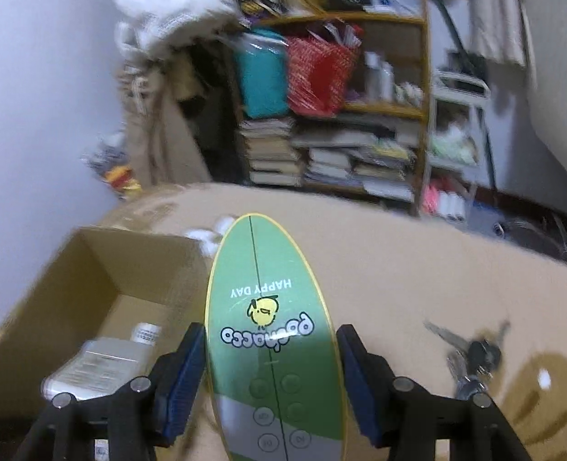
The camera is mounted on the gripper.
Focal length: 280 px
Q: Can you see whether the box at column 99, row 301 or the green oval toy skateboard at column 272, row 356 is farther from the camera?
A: the box
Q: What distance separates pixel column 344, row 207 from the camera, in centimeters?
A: ~40.3 cm
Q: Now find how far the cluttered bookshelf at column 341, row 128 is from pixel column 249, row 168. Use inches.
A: ~15.7 in
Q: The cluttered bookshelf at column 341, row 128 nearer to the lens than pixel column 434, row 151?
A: no
